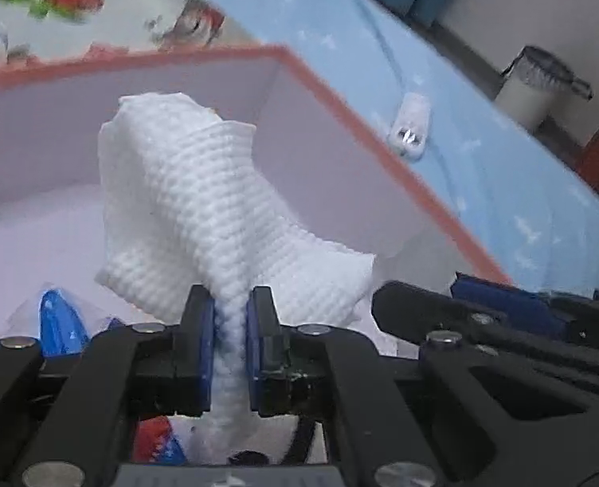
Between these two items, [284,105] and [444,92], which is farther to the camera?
[444,92]

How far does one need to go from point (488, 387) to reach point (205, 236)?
0.270 ft

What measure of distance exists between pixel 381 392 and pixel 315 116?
1.282 feet

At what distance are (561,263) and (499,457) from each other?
0.631m

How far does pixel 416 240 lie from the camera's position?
414mm

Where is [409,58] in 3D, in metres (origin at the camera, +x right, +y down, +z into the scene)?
(0.162, -0.262, 0.826)

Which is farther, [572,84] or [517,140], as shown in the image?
[572,84]

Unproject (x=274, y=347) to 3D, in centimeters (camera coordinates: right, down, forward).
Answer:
(-0.4, 1.9, 11.0)

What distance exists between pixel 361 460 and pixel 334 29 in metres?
0.793

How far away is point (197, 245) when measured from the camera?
0.148 meters

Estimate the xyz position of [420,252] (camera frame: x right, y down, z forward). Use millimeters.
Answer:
(85, 7, 414)

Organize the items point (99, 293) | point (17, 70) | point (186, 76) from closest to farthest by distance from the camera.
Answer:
1. point (17, 70)
2. point (99, 293)
3. point (186, 76)

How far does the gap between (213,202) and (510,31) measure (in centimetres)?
237.8

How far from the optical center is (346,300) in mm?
186

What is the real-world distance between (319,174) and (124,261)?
0.320m

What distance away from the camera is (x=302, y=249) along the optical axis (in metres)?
0.187

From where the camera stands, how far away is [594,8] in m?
1.933

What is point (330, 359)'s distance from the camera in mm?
99

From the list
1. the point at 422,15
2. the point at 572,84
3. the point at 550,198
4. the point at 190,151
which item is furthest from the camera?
the point at 422,15

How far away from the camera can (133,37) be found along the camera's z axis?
0.608 metres

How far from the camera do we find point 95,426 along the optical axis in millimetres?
71

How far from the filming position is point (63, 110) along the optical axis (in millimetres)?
374
